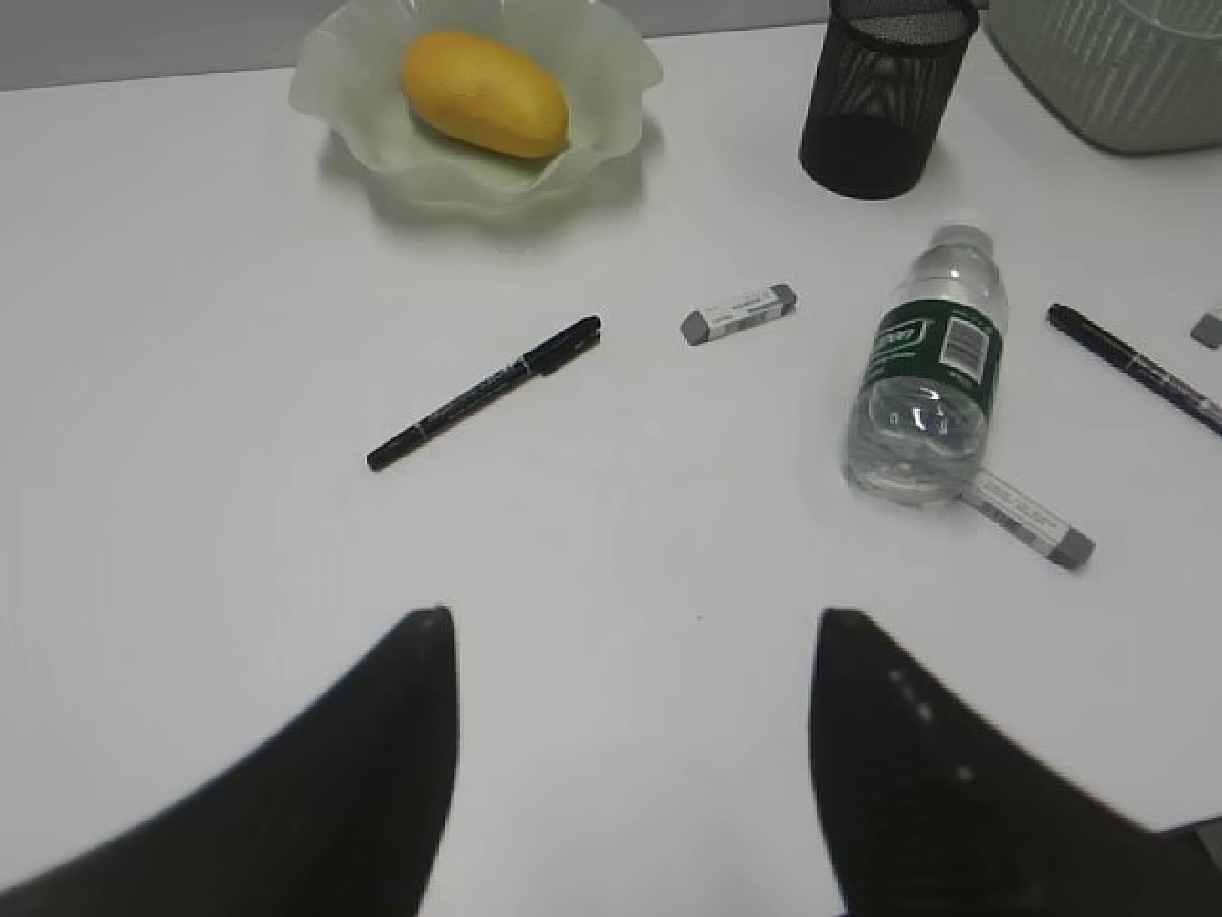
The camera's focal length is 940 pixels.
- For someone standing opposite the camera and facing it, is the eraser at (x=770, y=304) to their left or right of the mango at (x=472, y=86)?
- left
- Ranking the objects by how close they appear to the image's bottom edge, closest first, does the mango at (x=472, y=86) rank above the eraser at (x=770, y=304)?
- no
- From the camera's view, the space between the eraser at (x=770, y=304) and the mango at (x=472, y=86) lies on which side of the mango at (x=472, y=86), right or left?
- right
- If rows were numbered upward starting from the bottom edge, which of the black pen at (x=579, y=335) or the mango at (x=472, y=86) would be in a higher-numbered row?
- the mango
